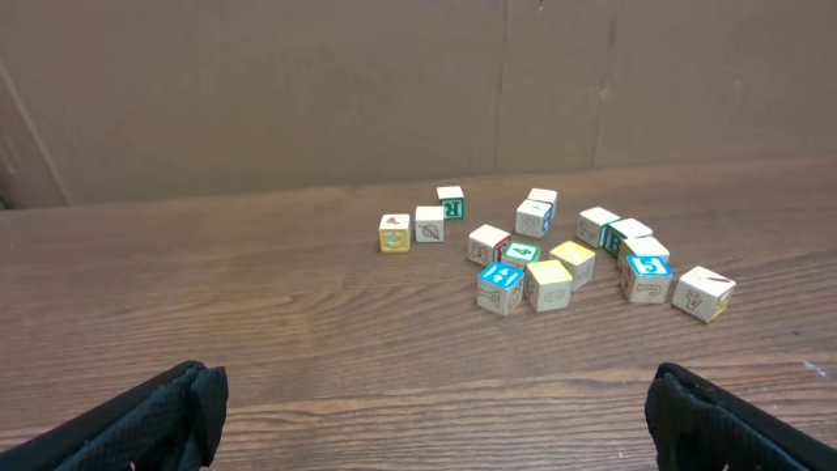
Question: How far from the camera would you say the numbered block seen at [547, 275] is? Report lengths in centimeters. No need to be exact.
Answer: Roughly 36 centimeters

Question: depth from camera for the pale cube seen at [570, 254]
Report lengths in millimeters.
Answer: Roughly 387 millimeters

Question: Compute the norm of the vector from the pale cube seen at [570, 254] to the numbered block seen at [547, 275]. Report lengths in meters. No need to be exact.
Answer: Roughly 0.04 meters

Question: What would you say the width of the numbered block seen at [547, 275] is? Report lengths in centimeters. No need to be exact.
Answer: Roughly 4 centimeters

